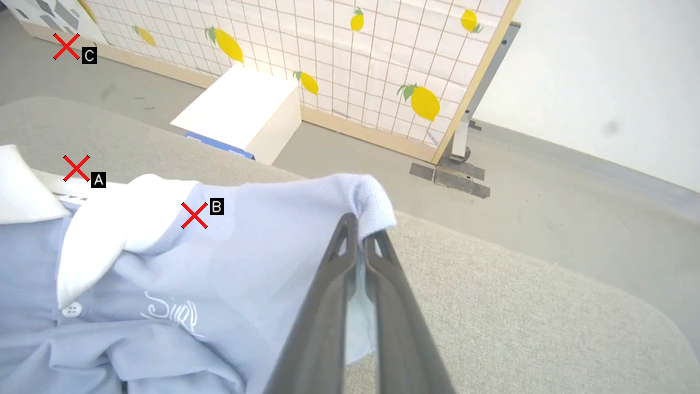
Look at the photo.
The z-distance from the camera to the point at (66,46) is 106.2 centimeters.
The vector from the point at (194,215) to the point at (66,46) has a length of 156.0 centimeters.
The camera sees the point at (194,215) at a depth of 17.8 centimeters.
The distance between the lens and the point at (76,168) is 32.0 centimeters.
